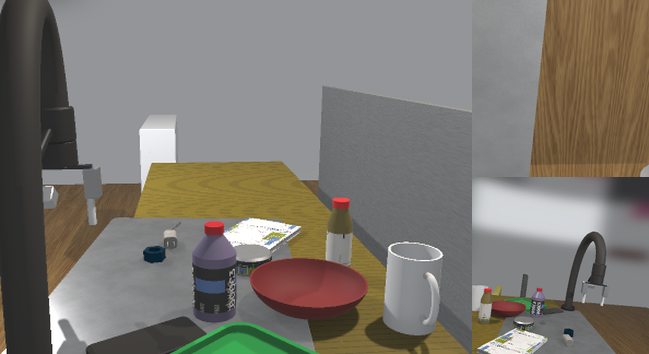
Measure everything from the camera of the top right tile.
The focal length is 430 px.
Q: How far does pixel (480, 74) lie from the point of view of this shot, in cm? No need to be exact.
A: 25 centimetres
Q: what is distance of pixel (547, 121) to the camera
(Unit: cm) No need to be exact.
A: 169 centimetres
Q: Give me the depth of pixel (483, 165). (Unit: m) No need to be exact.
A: 0.32 metres
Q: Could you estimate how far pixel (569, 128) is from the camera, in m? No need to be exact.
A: 1.73 metres
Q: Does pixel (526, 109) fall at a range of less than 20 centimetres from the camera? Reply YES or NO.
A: NO
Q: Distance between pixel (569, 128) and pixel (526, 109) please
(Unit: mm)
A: 1459 millimetres
